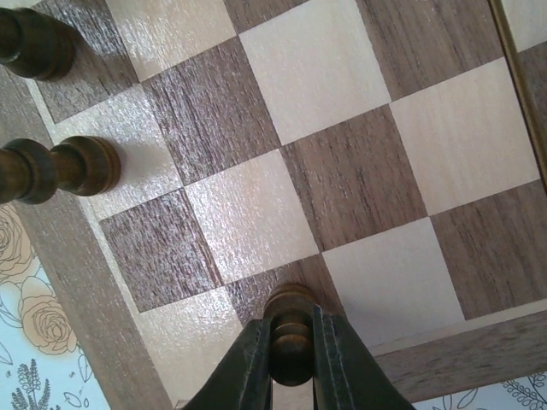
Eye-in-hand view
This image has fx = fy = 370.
<question>What's the distance to the point at (435, 250) from the camera position? No need to be exact.</question>
<answer>About 4 in.</answer>
<question>Find the distance between the point at (190, 120) and the camera. No need to be exact.</question>
<answer>About 4 in.</answer>
<question>The point at (26, 315) is it farther from camera than the point at (494, 148)? (Y/N)</question>
<answer>Y.</answer>
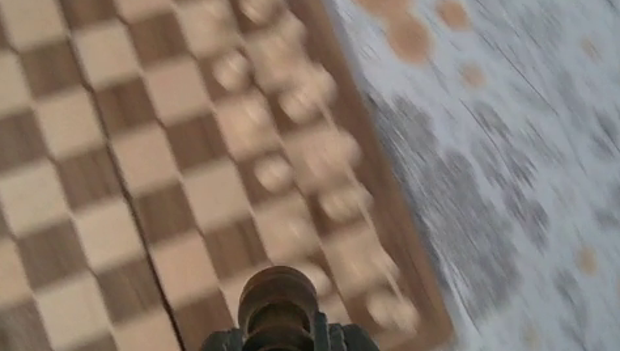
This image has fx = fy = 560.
<question>What's the distance to the point at (581, 214) from the camera position? No need to be exact.</question>
<answer>About 15 in.</answer>
<question>Find the distance between the point at (120, 322) and the camera. No need to be exact.</question>
<answer>About 11 in.</answer>
<question>The point at (338, 122) is it farther from camera than the point at (480, 5)? (Y/N)</question>
<answer>N.</answer>
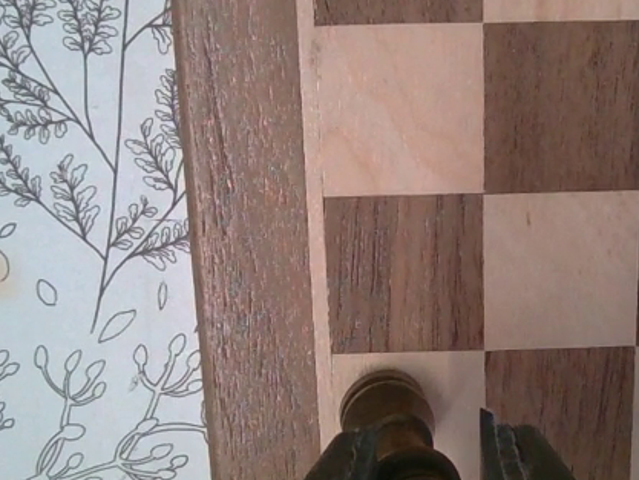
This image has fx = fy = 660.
<question>What's the distance to the point at (567, 157) from the camera position? No need to be exact.</question>
<answer>About 5 in.</answer>
<question>Find the distance between the point at (132, 149) and the camera. No need to be exact.</question>
<answer>About 6 in.</answer>
<question>The point at (426, 296) is it farther from camera than the point at (115, 425)? (Y/N)</question>
<answer>N.</answer>
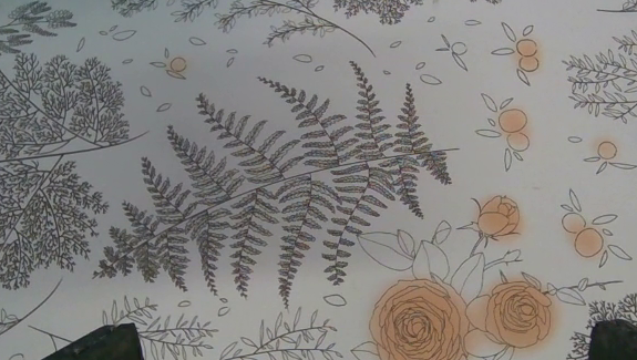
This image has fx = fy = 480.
<question>What's the distance to the point at (342, 311) from the camera position? No need to be exact.</question>
<answer>About 8 in.</answer>
<question>Find the distance between the point at (34, 340) and the camera. No need to be exact.</question>
<answer>About 8 in.</answer>
<question>The point at (173, 330) is it farther from camera than the point at (113, 37)? (Y/N)</question>
<answer>N.</answer>
